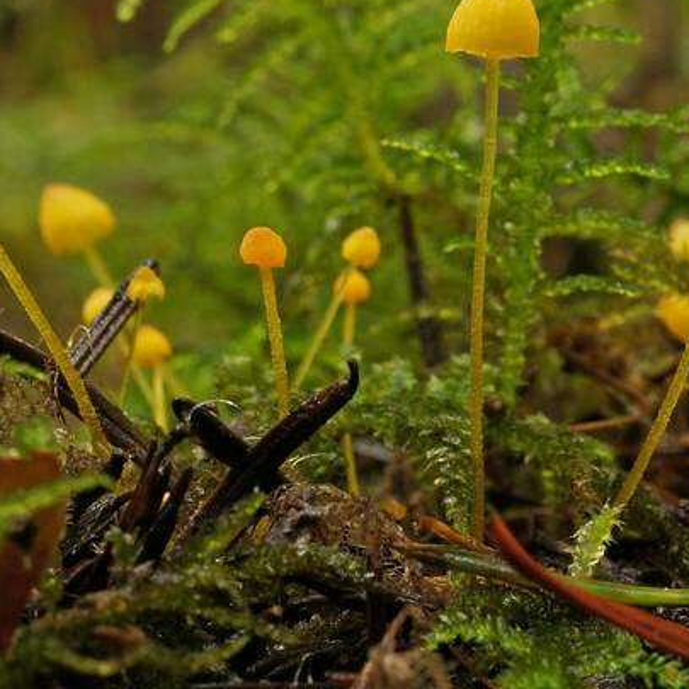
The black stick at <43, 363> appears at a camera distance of 13.8 cm.
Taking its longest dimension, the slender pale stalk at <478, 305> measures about 3.7 cm.
